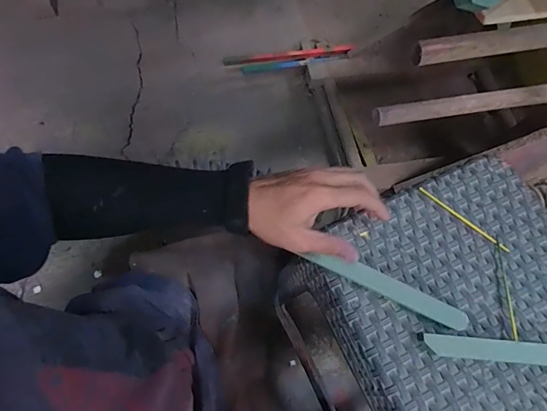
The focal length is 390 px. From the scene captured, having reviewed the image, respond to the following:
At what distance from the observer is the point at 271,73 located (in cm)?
110.4

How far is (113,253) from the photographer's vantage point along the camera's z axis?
896 millimetres

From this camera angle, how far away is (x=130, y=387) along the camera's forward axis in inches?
13.67

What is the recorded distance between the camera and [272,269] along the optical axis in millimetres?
681

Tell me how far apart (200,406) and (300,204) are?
315 millimetres

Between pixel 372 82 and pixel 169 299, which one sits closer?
pixel 169 299

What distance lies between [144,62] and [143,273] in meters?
0.804

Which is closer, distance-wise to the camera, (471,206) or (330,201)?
(330,201)

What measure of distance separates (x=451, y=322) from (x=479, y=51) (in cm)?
35.1

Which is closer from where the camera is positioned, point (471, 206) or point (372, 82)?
point (471, 206)

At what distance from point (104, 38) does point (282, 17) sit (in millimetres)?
547

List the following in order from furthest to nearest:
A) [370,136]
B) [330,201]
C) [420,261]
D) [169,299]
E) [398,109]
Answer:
[370,136]
[398,109]
[169,299]
[420,261]
[330,201]

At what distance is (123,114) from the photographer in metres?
1.104

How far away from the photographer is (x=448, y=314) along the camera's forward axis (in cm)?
40.1

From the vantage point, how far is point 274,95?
43.45 inches

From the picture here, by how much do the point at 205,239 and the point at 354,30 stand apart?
0.930 meters

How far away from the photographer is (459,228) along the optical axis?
1.496 ft

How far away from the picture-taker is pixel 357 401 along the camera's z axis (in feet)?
2.702

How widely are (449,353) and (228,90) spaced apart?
2.982 ft

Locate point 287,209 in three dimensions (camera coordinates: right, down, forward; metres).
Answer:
(0.013, 0.004, 0.360)

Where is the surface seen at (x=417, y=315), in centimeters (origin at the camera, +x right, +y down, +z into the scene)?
(15.3, 11.6, 41.7)

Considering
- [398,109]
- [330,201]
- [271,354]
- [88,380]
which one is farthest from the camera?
[271,354]

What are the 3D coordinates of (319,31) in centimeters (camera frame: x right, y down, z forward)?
(14.4, -54.7, 123.2)
